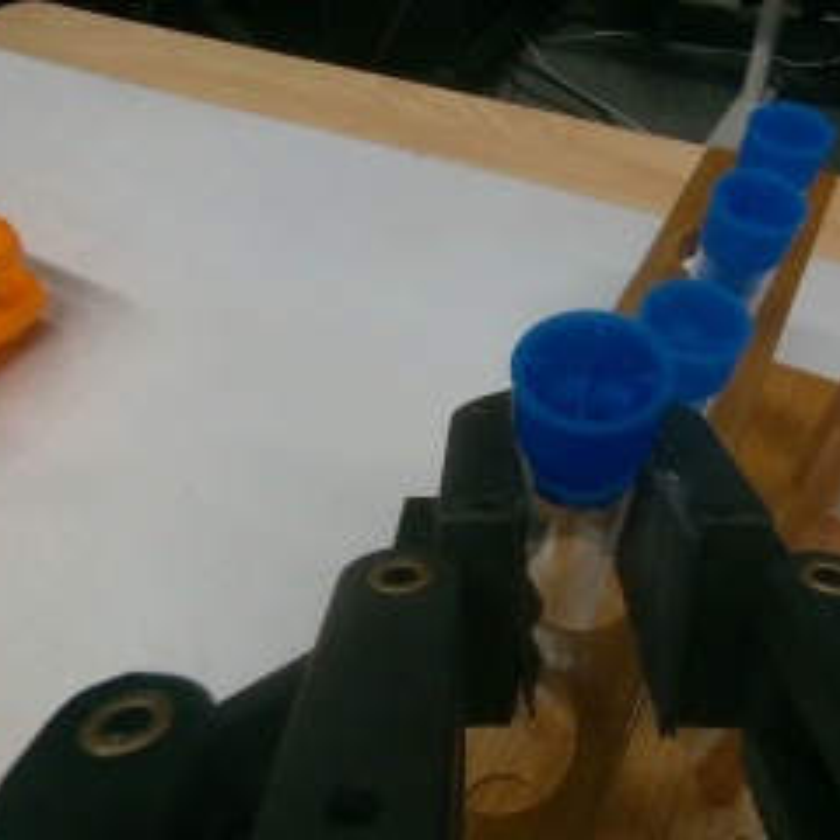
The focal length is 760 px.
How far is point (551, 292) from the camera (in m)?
0.298
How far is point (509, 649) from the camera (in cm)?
7.8
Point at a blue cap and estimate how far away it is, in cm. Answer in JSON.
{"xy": [593, 362], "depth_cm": 7.1}
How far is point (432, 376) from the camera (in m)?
0.270
